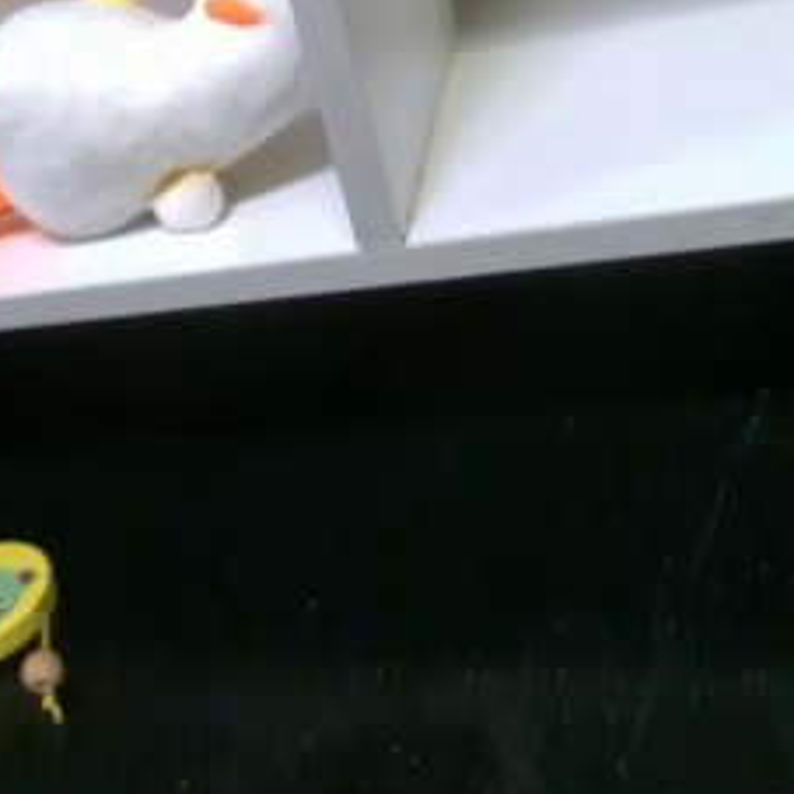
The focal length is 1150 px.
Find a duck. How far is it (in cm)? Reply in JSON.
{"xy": [134, 96], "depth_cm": 34.5}
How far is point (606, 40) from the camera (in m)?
0.402
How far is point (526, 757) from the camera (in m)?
0.268
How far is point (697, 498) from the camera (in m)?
0.322
